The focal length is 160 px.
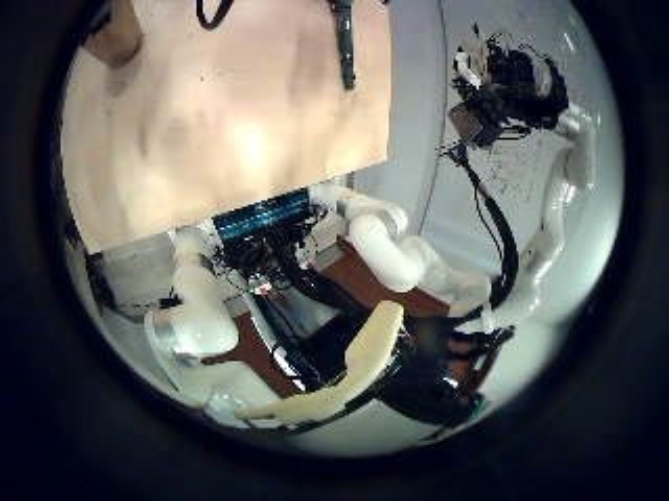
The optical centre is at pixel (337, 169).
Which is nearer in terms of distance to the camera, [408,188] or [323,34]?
[323,34]

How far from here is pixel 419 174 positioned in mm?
1110

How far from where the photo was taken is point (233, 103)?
286 mm

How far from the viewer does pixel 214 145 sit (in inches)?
11.17

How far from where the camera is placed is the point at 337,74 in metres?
0.446

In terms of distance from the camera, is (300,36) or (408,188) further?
(408,188)

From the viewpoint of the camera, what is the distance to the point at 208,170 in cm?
28.6

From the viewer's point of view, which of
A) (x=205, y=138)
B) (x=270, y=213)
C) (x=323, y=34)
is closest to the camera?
(x=205, y=138)

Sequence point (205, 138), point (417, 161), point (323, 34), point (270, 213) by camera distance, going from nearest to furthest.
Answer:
point (205, 138)
point (323, 34)
point (270, 213)
point (417, 161)

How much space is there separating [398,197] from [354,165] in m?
0.851

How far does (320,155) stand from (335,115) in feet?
0.444

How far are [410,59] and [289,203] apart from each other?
1.190 m

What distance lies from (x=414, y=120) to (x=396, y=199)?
67.6cm

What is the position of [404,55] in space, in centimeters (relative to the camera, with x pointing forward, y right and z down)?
(93.0, 49.0, -82.7)

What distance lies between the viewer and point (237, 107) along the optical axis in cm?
29.6

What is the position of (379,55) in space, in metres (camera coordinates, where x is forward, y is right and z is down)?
(0.549, 0.175, -0.470)

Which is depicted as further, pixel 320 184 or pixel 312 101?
pixel 320 184

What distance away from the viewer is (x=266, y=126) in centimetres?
35.5

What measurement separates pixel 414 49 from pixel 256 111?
1150 millimetres

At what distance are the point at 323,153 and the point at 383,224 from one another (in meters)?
0.276

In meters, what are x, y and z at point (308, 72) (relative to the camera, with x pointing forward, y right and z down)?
(0.381, -0.077, -0.263)

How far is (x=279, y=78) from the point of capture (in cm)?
33.7

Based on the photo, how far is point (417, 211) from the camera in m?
1.190
